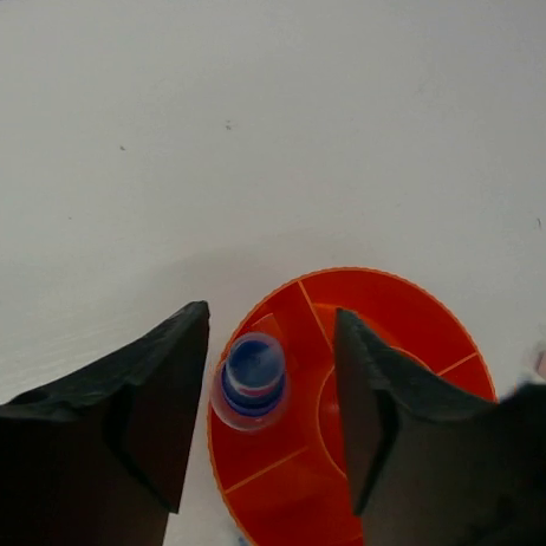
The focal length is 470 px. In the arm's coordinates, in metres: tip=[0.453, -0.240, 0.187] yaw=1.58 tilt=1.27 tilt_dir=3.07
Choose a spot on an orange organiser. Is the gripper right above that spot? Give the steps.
Orange organiser: pixel (280, 472)
Where the gripper would land: (238, 356)
Gap right in the image ≈ 0.023 m
Gap up in the image ≈ -0.049 m
Image right, in the arm's axes = (cos(yaw), sin(yaw)) = (cos(1.58), sin(1.58)) = (-0.009, 1.000)
Image up, in the arm's axes = (-sin(yaw), cos(yaw)) = (-1.000, -0.009)
Move = gap right × image right + gap up × image up = 0.023 × (-0.009, 1.000) + (-0.049) × (-1.000, -0.009) = (0.049, 0.023) m
New position = tip + move = (0.453, -0.240) + (0.049, 0.023) = (0.502, -0.217) m
Length of the move = √(0.049² + 0.023²) = 0.054 m
Lined up (within 0.02 m)? 0.054 ≥ 0.02, so no
